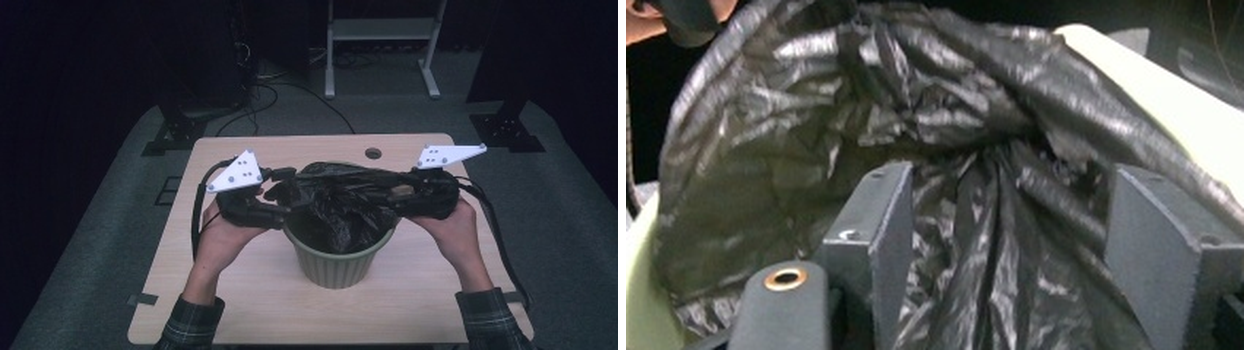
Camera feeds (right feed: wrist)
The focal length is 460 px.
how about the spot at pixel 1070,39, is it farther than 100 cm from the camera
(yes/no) no
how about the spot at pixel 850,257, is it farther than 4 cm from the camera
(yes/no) yes
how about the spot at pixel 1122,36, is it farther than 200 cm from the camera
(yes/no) no
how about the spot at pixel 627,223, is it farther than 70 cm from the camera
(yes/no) yes
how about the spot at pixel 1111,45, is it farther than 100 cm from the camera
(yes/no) no
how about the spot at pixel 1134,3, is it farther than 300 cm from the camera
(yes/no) no
